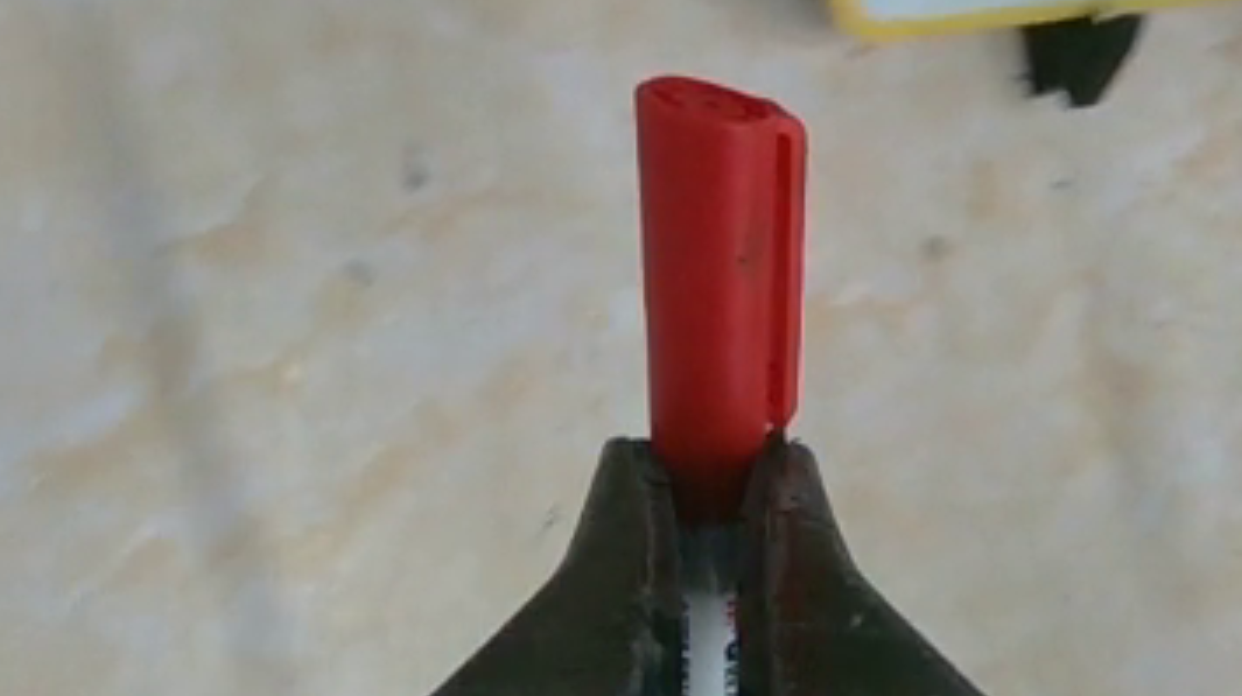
How far should the jaws open to grab the red cap at pixel (718, 138)? 0.5 inches
Guess the length of the red cap at pixel (718, 138). 1.5 inches
Tell me how far into the scene the red cap at pixel (718, 138) sits, measured from the camera. 4.8 inches
